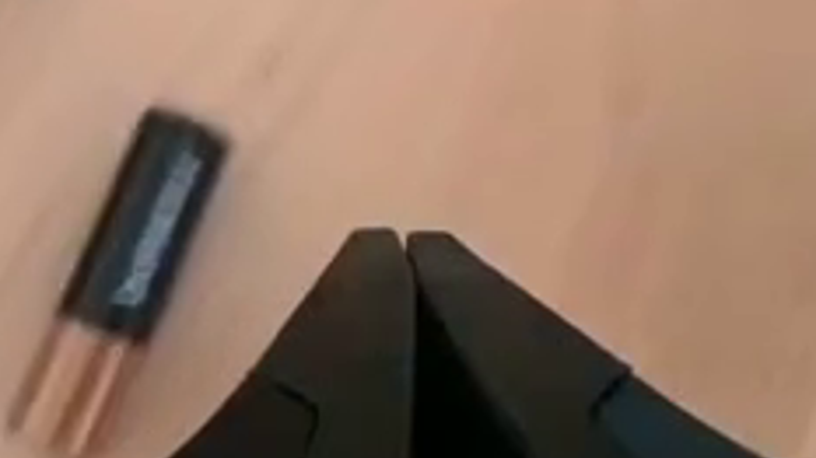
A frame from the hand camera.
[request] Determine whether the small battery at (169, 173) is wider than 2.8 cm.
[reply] no
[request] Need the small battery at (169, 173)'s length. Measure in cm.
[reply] approx. 4.8 cm
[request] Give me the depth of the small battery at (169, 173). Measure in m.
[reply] approx. 0.150 m
